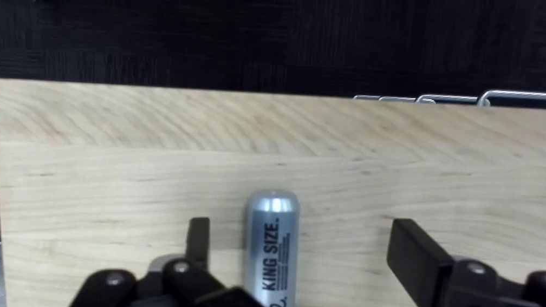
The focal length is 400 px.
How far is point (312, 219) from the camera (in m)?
0.17
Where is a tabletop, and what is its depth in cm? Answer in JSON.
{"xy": [108, 200], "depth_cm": 16.8}
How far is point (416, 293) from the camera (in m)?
0.14
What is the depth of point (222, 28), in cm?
94.9
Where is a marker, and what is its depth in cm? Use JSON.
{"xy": [272, 249], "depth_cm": 15.3}
